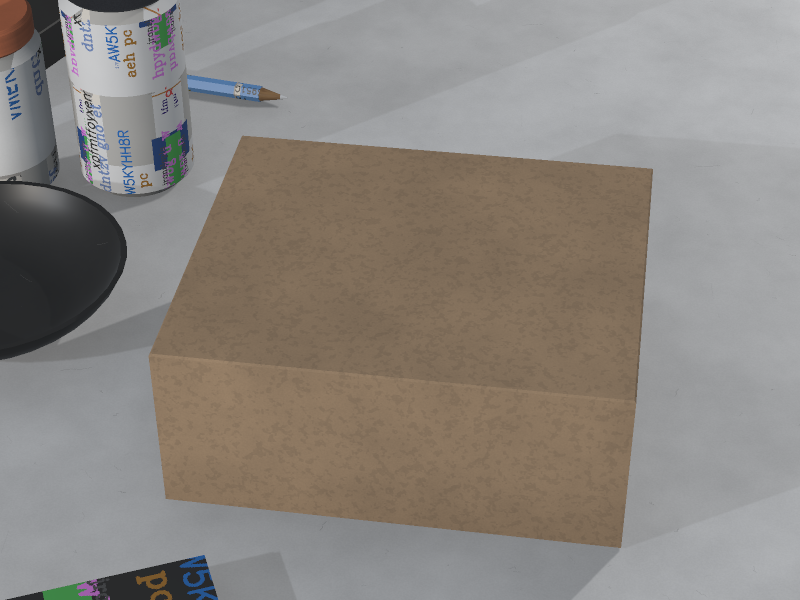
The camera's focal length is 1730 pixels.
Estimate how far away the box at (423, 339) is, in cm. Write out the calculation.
Actual span ≈ 19.7 cm
Edges: (164, 318), (639, 358)
Apparent span = √((639 − 164)² + (358 − 318)²) = 477 px
Distance = focal length × actual span / apparent span = 1730 × 19.7 / 477 = 71.4 cm
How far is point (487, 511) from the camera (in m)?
0.729
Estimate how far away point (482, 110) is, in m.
1.010
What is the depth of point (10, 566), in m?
0.724
